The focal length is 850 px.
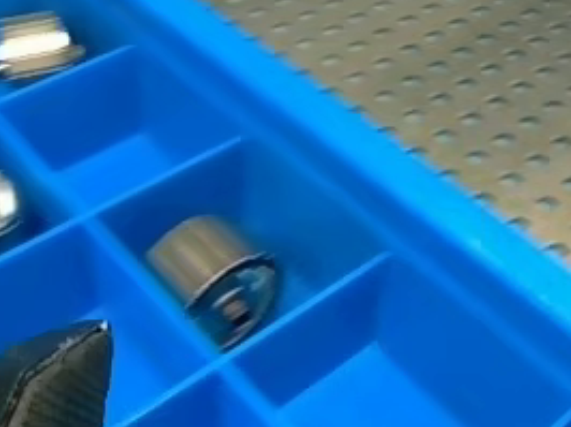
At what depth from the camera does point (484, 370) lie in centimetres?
19.4

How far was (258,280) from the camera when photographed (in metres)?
0.223

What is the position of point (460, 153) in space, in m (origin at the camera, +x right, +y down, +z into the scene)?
(0.065, -0.022, 0.316)

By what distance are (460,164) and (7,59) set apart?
6.34 inches

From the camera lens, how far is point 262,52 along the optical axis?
0.231m

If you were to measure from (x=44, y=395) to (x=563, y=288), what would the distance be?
0.412 ft

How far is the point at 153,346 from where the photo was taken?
214mm

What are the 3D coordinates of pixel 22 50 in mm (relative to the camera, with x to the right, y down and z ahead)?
(-81, -50, 259)

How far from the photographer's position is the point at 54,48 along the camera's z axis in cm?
26.1

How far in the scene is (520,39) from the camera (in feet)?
1.217

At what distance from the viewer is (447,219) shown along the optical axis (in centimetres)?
18.8

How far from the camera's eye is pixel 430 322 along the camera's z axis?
20.2cm

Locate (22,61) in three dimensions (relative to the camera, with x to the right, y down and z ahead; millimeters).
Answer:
(-81, -47, 259)

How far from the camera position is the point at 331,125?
210 millimetres

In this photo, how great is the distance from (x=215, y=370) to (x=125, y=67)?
0.371 feet

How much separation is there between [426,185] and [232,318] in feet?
0.209

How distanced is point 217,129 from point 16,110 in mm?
58

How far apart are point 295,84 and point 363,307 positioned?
0.061m
